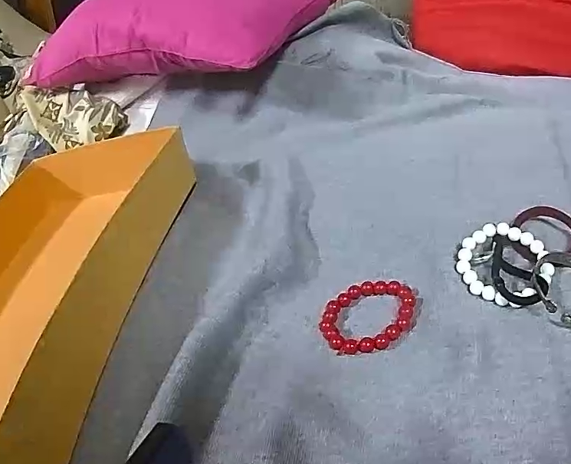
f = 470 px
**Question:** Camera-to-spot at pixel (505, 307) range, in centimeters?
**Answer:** Estimated at 27 cm.

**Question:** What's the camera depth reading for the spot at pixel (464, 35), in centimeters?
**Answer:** Looks like 73 cm.

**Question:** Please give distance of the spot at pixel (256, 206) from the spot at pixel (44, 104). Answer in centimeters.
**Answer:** About 46 cm.

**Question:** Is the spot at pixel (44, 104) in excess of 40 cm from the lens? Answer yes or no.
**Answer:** Yes.

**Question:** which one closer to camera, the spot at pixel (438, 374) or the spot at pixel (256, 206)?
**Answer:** Looks like the spot at pixel (438, 374).

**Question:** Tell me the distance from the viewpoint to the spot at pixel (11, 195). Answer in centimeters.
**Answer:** Its depth is about 44 cm.

